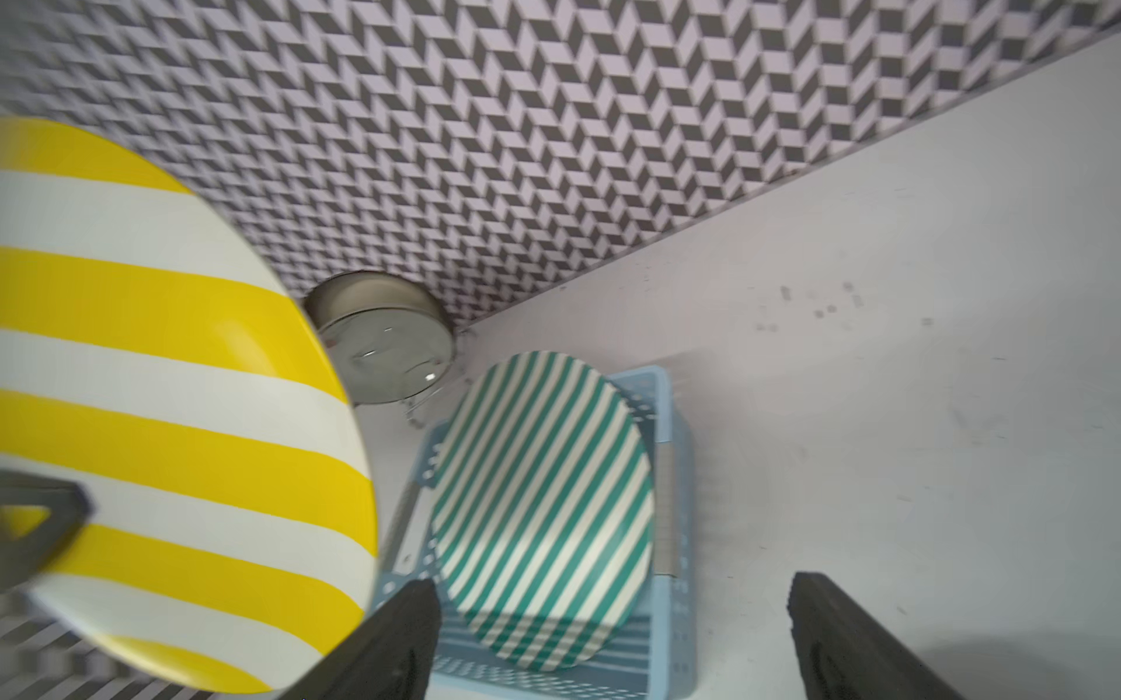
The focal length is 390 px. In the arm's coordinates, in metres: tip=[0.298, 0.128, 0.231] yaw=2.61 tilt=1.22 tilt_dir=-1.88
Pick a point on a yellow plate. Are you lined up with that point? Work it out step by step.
Yellow plate: at (170, 394)
Where the gripper would land, going straight down: (761, 660)
Gap right in the picture ≈ -0.159 m
Gap up in the picture ≈ 0.070 m
Picture right, in the arm's axes = (cos(yaw), sin(yaw)) = (cos(2.61), sin(2.61)) = (-0.862, 0.507)
Picture up, in the arm's axes = (-sin(yaw), cos(yaw)) = (-0.507, -0.862)
Move = gap right · picture right + gap up · picture up = -0.159 · (-0.862, 0.507) + 0.070 · (-0.507, -0.862) = (0.102, -0.141) m
New position = tip + move = (0.298, 0.128) + (0.102, -0.141) = (0.400, -0.013) m
Length of the move = √(0.102² + (-0.141)²) = 0.174 m
Lined up (within 0.02 m)? 0.174 ≥ 0.02, so no
